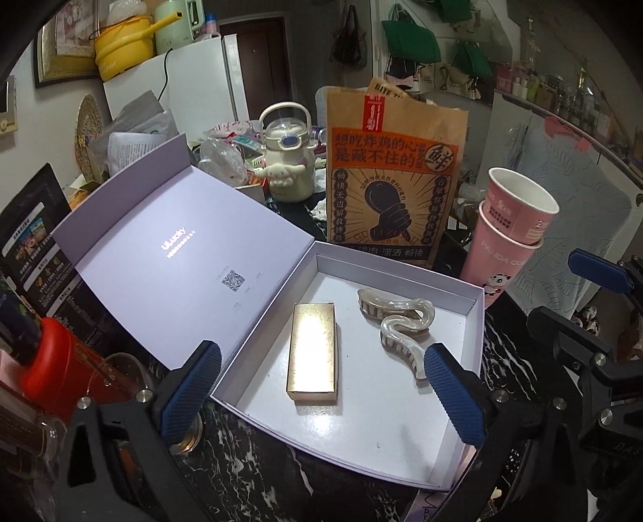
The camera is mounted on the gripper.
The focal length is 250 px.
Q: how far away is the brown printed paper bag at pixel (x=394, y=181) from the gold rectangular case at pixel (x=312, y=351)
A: ~19.7 cm.
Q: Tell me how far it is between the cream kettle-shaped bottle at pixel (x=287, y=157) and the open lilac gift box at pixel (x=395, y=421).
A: ~41.7 cm.
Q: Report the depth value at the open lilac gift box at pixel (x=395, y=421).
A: ~20.6 cm.
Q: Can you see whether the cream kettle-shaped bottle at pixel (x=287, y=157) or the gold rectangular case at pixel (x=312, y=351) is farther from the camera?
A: The cream kettle-shaped bottle.
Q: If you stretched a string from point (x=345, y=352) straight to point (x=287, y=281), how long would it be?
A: ~10.2 cm.
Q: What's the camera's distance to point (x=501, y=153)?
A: ~110.4 cm.
